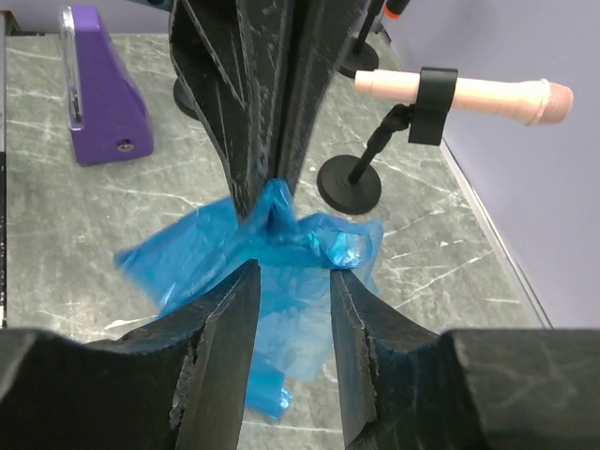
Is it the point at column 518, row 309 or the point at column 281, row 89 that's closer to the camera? The point at column 281, row 89.
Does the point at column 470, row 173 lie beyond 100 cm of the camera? no
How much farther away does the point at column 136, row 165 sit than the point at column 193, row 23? Roughly 42.6 cm.
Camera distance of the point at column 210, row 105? I'd say 13.5 cm.
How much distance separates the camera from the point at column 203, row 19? I'd say 12.0 cm.
